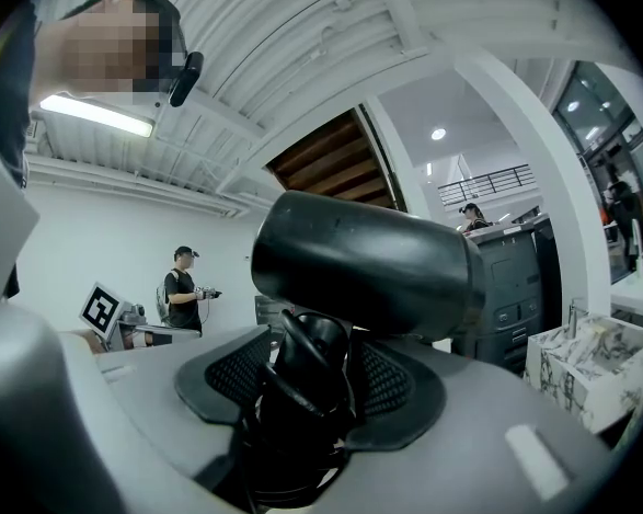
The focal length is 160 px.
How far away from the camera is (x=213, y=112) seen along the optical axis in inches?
39.55

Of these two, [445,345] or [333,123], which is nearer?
[445,345]

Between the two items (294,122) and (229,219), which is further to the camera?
(229,219)

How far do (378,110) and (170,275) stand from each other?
2348 millimetres

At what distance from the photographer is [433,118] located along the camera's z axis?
9.847ft

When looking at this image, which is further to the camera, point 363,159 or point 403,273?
point 363,159

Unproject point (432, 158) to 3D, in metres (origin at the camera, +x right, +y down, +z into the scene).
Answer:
(3.718, -3.224, 4.454)

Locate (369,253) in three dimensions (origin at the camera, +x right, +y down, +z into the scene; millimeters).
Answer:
(21, -1, 70)

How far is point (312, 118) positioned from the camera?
50.07 inches

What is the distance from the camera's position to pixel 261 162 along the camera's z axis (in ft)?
5.673

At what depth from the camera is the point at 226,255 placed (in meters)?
2.619

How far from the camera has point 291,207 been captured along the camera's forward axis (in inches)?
2.89

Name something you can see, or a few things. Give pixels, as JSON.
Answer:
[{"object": "person", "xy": [185, 288]}]

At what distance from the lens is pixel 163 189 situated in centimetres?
152.7

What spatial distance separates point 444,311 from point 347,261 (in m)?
0.052

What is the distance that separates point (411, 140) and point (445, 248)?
5674 mm

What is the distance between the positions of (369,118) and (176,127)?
2.259 meters

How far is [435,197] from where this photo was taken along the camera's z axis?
1.865 metres
